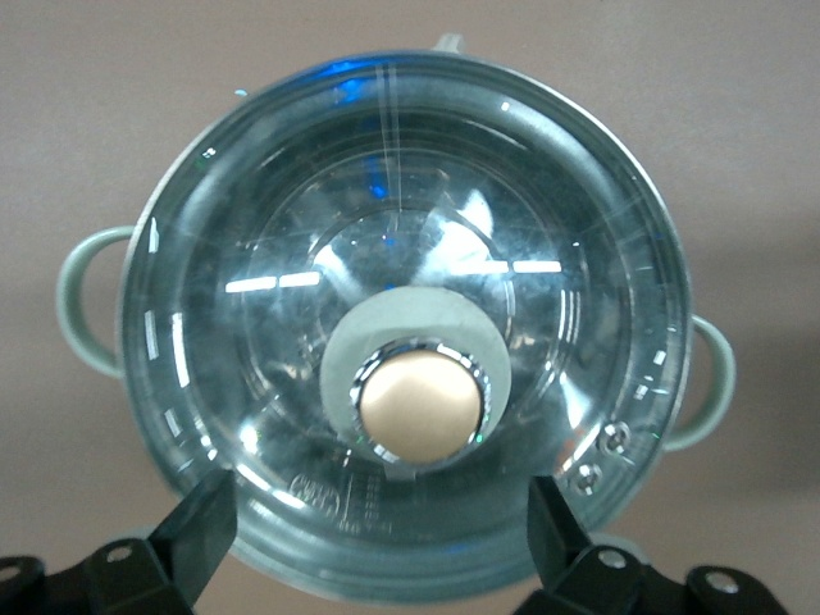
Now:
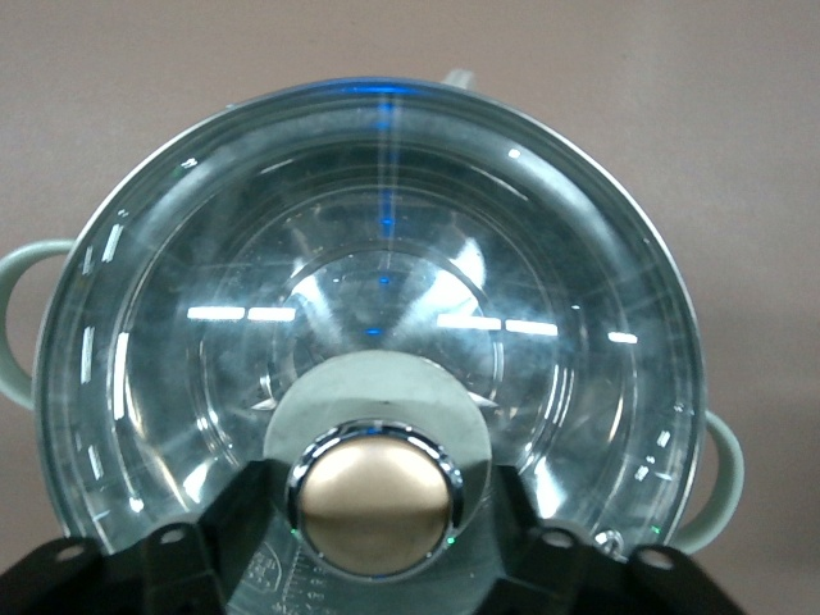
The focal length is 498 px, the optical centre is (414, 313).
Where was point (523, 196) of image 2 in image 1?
[517, 143]
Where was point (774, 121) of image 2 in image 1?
[752, 45]
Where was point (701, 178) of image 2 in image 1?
[685, 109]
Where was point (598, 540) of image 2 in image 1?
[608, 431]
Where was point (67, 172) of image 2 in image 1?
[97, 170]
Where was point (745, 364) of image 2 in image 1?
[739, 281]
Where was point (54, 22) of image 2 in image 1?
[67, 30]
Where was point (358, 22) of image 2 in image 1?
out of view
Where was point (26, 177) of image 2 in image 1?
[61, 179]
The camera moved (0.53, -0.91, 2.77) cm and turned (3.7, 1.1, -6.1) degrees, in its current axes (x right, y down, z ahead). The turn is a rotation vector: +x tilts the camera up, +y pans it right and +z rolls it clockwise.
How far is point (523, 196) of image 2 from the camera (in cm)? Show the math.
Same point in image 1: (517, 143)
Lens distortion: small
With the camera's turn undone = (517, 143) rotated by (-3.7, -1.1, 6.1) degrees = (521, 190)
Disparity in y = 190 - 196 = -6 px, too small to triangulate
Depth by eye ≈ 18.1 cm
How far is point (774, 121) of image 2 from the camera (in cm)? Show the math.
Same point in image 1: (752, 45)
Lens distortion: small
With the camera's turn undone = (752, 45) rotated by (-3.7, -1.1, 6.1) degrees = (752, 123)
Disparity in x = 752 - 774 = -22 px
Pixels from centre = 752 - 414 = 338 px
Depth = (focal length * move right - pixels from centre * move ahead) / disparity = (498 * 0.53 - 338 * 2.77) / (-22) = (263.94 - 936.26) / (-22) = -672.32 / (-22) = 30.6 cm
